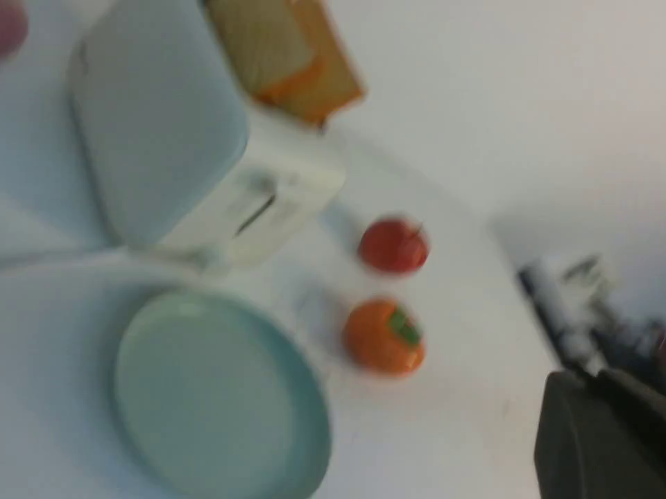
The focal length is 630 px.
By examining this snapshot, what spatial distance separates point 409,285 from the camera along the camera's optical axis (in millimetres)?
814

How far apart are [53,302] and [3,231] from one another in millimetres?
58

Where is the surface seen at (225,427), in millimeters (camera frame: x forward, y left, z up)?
(443, 76, -126)

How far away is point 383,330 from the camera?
1.965 feet

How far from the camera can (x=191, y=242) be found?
48.1cm

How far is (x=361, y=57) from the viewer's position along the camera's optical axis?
34.64 inches

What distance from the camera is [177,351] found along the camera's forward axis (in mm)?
449

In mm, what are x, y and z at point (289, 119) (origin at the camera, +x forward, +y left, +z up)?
(469, 32, 97)

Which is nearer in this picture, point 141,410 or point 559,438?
point 559,438

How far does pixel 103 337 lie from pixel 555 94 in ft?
2.779

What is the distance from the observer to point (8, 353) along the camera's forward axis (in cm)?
36.5

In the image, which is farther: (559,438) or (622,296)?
(622,296)

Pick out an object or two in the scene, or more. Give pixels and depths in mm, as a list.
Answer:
- toaster (172,138): 439 mm

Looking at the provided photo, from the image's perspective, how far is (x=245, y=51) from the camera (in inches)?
18.34

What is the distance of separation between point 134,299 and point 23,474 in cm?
15.2

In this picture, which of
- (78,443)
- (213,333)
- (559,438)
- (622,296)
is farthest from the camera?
(622,296)

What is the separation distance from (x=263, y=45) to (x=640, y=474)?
42.9 cm

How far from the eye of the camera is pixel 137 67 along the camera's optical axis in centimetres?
47.8
